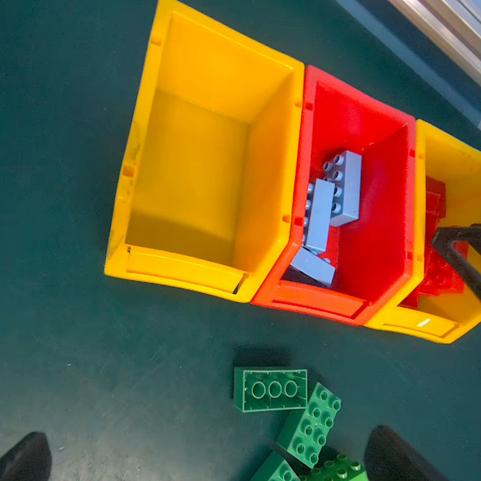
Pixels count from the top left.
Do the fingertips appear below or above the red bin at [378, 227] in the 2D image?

In the 2D image, the fingertips are below the red bin at [378, 227].

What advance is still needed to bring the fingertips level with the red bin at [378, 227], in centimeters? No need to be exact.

21 cm ahead.

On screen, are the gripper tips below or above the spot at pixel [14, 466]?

The gripper tips appear above the spot at pixel [14, 466] in the photo.

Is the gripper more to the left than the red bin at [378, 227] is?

Yes

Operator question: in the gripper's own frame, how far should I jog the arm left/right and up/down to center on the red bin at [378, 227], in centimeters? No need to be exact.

Move the gripper 17 cm to the right and 3 cm down.

